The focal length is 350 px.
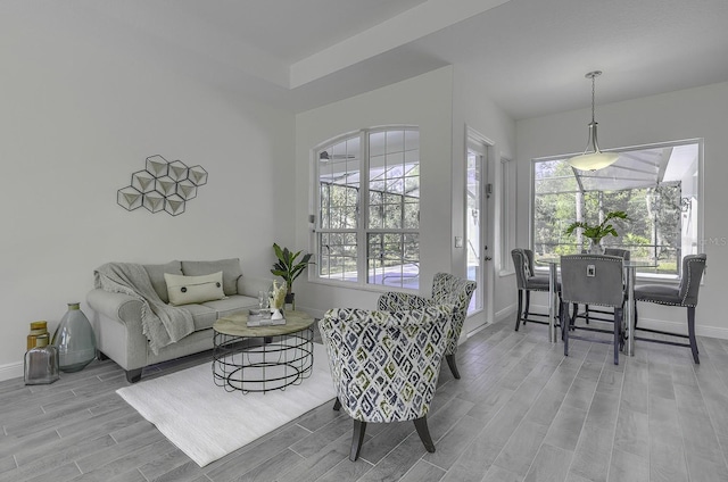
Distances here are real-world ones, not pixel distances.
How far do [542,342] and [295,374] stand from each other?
8.85 feet

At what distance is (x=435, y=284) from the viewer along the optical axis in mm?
3264

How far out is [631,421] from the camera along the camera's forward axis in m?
2.25

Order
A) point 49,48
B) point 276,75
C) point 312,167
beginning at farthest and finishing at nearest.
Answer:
1. point 312,167
2. point 276,75
3. point 49,48

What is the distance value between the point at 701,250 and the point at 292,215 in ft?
17.0

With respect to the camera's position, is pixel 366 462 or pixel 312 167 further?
pixel 312 167

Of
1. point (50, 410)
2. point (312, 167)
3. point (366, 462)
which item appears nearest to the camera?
point (366, 462)

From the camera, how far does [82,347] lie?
3.04m

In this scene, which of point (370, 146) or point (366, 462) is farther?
point (370, 146)

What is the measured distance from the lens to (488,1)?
9.46ft

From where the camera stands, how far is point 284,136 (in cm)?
518

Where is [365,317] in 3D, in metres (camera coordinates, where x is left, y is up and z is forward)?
(-0.01, -0.37, 1.69)

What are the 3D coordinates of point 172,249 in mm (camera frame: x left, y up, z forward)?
(2134, -95, 3945)

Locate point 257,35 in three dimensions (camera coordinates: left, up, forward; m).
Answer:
(1.13, 2.18, 3.76)

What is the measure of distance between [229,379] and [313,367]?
2.38 feet

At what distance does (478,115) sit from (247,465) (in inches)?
164

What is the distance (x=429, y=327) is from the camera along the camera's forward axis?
178 centimetres

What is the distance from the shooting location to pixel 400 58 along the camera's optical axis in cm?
365

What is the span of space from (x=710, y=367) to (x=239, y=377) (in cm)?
412

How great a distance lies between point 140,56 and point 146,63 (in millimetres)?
95

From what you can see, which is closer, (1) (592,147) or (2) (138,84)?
(2) (138,84)

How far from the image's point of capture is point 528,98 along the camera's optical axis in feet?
15.2

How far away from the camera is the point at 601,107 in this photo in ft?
15.9
